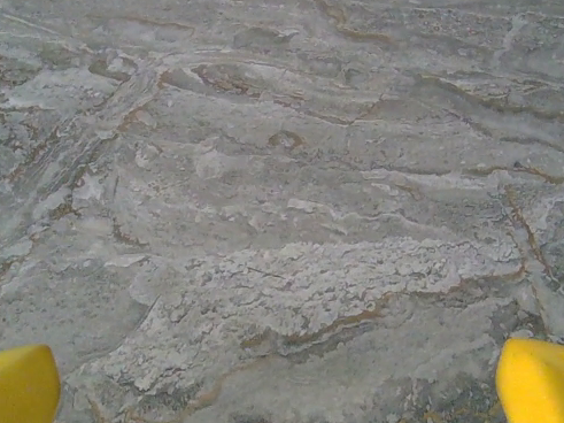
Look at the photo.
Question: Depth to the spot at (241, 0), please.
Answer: Close to 0.269 m.

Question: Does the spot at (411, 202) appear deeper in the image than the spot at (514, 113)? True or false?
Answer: False

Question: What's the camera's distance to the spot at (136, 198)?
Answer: Close to 0.185 m.

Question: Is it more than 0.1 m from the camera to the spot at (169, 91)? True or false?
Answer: True

